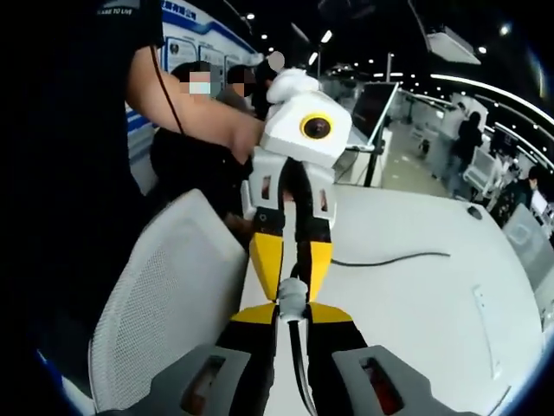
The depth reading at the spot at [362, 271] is 34 centimeters.
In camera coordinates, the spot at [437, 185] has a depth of 237 centimeters.
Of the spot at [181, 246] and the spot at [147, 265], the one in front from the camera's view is the spot at [147, 265].
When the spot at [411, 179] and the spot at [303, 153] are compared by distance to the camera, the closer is the spot at [303, 153].
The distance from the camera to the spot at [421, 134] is 315 centimeters.
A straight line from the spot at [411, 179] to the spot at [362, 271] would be 286 centimeters long.
